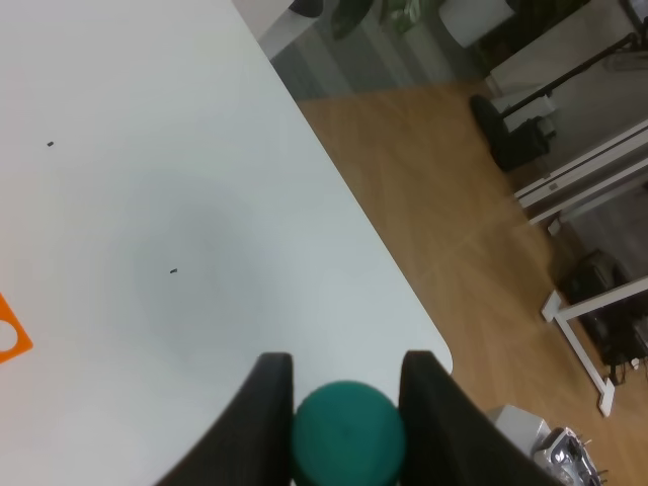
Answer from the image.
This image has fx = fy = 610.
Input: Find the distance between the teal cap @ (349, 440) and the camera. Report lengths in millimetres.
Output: 103 millimetres
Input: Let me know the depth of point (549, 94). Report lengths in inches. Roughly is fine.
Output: 106 inches
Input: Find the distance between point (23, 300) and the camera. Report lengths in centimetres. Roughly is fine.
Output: 36 centimetres
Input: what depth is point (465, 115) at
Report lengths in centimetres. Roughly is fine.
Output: 259 centimetres
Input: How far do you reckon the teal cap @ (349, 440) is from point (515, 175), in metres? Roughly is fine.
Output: 2.77 metres
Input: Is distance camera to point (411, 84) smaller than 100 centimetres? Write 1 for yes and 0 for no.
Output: 0
